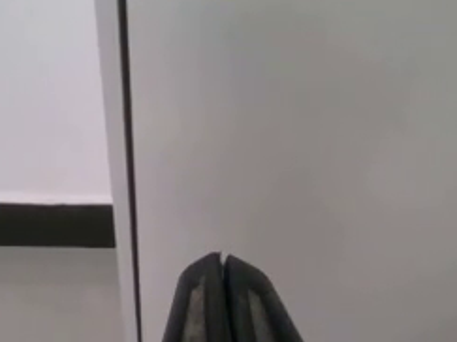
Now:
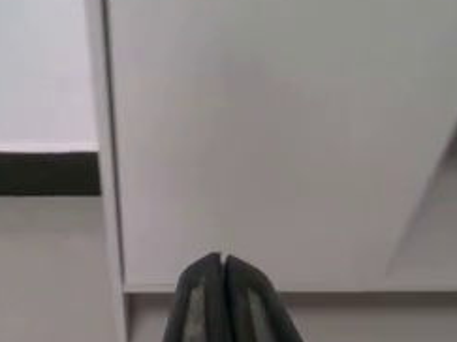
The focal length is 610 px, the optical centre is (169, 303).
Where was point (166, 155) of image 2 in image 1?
[189, 260]
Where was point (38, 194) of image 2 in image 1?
[52, 246]
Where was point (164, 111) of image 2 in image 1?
[188, 218]
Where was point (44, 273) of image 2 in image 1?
[55, 337]
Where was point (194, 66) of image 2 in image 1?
[225, 174]
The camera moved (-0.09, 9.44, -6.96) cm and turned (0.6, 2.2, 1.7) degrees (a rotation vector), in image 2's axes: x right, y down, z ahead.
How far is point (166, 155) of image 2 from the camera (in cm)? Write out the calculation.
In image 1: (189, 260)
Lens distortion: small
Corrected for the turn = (189, 260) rotated by (-0.6, -2.2, -1.7) degrees = (164, 266)
Disparity in y = 266 - 155 = 111 px
Pixels from centre = 266 - 303 = -37 px
Depth = (focal length × move down - pixels from centre × move ahead) / disparity = (610 × 9.44 - (-37) × (-6.96)) / 111 = (5758.4 - 257.52) / 111 = 5500.88 / 111 = 49.6 cm
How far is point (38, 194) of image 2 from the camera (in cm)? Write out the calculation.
In image 1: (52, 246)
Lens distortion: small
Corrected for the turn = (52, 246) rotated by (-0.6, -2.2, -1.7) degrees = (26, 256)
Disparity in y = 256 - 194 = 62 px
Pixels from centre = 256 - 303 = -47 px
Depth = (focal length × move down - pixels from centre × move ahead) / disparity = (610 × 9.44 - (-47) × (-6.96)) / 62 = (5758.4 - 327.12) / 62 = 5431.28 / 62 = 87.6 cm
